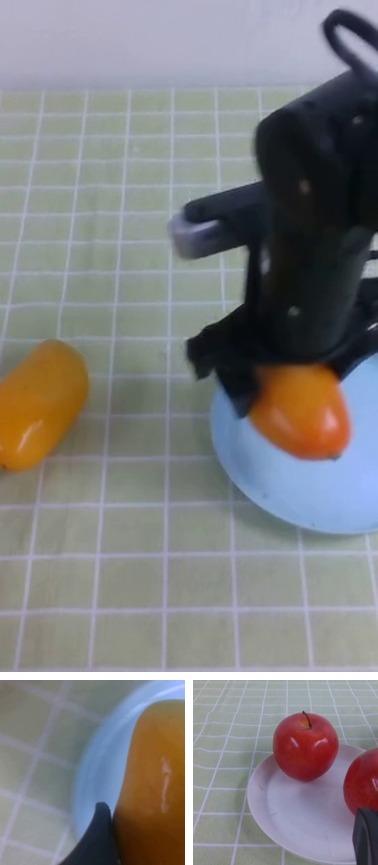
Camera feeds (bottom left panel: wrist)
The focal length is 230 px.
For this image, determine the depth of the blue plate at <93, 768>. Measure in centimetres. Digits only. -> 19.5
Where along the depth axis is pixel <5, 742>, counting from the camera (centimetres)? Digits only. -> 19.2
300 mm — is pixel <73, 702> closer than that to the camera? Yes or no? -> yes
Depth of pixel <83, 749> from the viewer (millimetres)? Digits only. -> 194
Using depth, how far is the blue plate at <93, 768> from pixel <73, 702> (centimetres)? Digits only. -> 5.5
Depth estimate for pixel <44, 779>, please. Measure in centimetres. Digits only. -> 20.1
